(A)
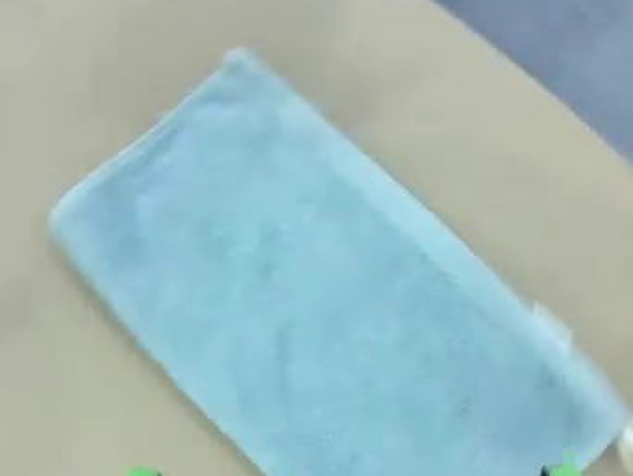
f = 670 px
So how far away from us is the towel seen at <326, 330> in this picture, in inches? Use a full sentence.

By my estimate, the towel seen at <326, 330> is 15.3 inches from the camera.

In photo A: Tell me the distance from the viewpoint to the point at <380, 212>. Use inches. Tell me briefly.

The point at <380, 212> is at a depth of 16.0 inches.

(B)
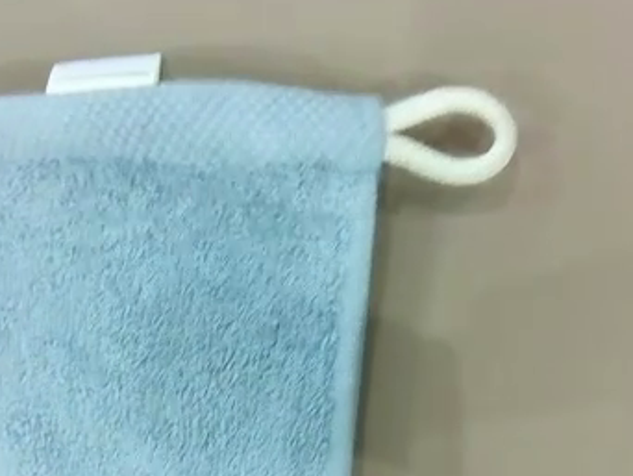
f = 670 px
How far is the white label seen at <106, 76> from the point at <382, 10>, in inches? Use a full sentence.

The estimated distance from the point at <382, 10> to the white label seen at <106, 76> is 2.8 inches.

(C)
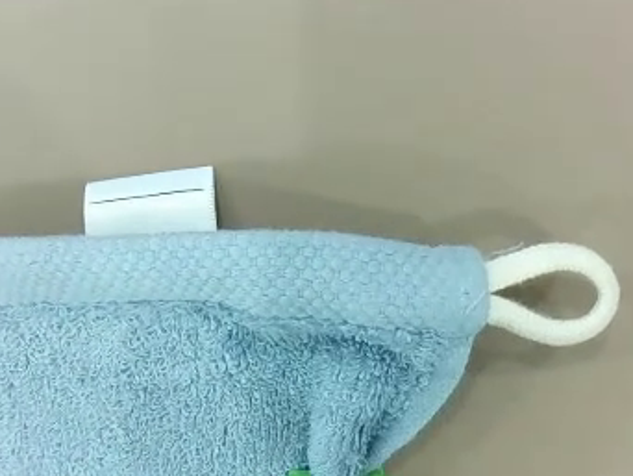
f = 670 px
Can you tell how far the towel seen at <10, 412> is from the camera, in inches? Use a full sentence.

The towel seen at <10, 412> lies at roughly 5.5 inches from the camera.

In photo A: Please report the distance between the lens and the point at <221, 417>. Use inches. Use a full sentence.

The z-distance from the camera to the point at <221, 417> is 14.9 inches.

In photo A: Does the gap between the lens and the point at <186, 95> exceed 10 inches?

yes

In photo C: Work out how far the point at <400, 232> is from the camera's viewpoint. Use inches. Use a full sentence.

Along the camera's viewing axis, the point at <400, 232> is 5.8 inches out.

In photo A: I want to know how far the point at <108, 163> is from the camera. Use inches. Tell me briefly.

The depth of the point at <108, 163> is 17.1 inches.

